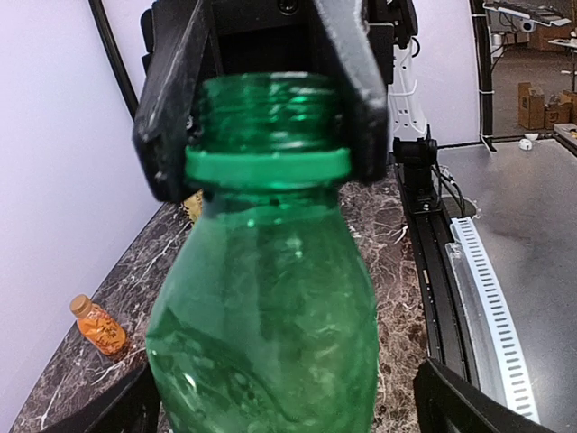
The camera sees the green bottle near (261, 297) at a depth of 61 mm.
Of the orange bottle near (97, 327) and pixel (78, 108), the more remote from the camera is pixel (78, 108).
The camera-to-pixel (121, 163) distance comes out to 835 mm.
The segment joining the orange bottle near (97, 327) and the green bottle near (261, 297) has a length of 518 mm.
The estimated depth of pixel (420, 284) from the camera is 438 mm.
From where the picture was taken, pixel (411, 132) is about 520 mm away.
